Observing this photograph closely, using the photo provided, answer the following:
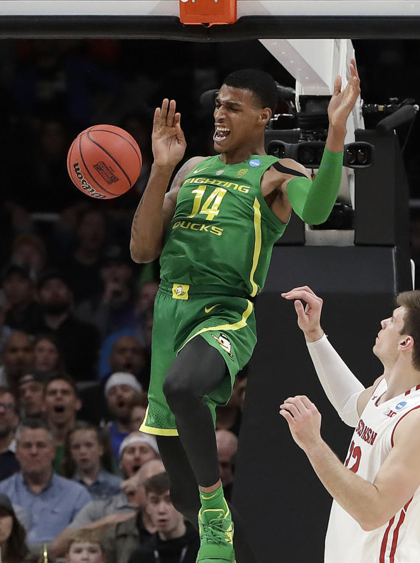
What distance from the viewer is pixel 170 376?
11171 millimetres

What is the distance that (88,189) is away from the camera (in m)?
11.7

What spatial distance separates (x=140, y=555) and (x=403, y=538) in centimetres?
742

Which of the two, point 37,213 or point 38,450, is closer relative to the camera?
point 38,450

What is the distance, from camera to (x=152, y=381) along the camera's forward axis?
469 inches

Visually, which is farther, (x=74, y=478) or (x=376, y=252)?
(x=74, y=478)

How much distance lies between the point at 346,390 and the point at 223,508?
91 cm

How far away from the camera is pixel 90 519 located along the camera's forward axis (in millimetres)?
18920

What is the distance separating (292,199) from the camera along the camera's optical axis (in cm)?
1149

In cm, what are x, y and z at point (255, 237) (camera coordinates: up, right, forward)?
(19, 20, 1186)

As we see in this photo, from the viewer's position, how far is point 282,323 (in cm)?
1440

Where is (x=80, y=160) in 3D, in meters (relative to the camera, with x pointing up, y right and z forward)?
(0.51, -0.55, 11.65)

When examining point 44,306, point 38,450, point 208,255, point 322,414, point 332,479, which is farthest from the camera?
point 44,306

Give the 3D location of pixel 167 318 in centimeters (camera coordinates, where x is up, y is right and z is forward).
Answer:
(-16, -18, 1192)

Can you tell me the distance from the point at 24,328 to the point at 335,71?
9.99 metres

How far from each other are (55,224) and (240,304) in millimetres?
14712

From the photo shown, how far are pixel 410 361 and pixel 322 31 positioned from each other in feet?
6.28

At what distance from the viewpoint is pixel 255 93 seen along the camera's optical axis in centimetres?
1198

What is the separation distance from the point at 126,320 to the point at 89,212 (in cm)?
214

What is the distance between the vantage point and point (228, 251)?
11.7 m

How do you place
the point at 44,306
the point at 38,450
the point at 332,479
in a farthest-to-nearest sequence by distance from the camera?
the point at 44,306 → the point at 38,450 → the point at 332,479

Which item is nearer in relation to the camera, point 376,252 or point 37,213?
point 376,252

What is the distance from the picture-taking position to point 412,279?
1544 centimetres
